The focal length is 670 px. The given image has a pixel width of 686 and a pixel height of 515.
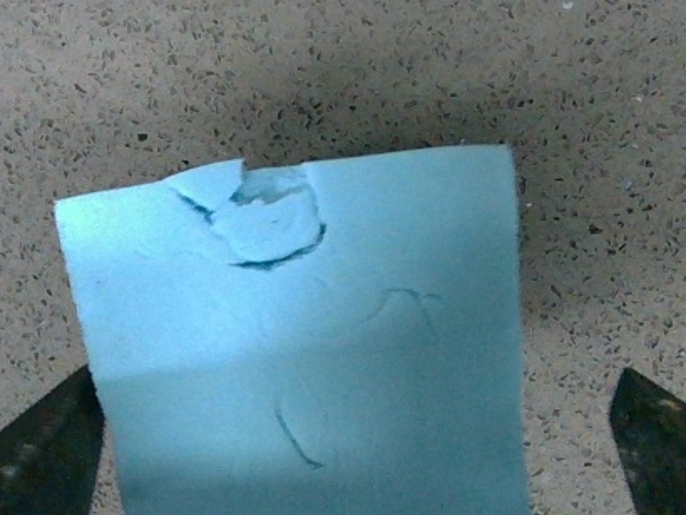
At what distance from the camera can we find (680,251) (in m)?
0.214

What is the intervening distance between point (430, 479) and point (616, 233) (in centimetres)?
14.6

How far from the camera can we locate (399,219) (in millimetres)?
90

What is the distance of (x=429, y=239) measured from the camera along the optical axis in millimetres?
90

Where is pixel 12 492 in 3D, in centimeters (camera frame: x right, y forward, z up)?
(-3.6, 6.9, -2.6)

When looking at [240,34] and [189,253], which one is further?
[240,34]

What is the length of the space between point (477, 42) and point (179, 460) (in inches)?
6.50

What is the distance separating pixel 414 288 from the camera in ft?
0.296

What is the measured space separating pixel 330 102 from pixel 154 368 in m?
0.136

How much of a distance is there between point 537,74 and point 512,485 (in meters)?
0.151

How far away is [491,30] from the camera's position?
21.0cm

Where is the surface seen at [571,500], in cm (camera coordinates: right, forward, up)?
(7.2, 21.4, -7.7)

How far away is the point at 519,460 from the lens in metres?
0.094

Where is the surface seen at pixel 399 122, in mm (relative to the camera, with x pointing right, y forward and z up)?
(17, 208, 41)

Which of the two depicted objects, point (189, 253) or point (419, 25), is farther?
point (419, 25)

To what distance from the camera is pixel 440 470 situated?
0.093 meters

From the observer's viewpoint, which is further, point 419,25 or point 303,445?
point 419,25

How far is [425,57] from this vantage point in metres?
0.209

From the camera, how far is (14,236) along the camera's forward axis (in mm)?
206

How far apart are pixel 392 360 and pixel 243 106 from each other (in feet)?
0.451

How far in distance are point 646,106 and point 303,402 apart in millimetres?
170
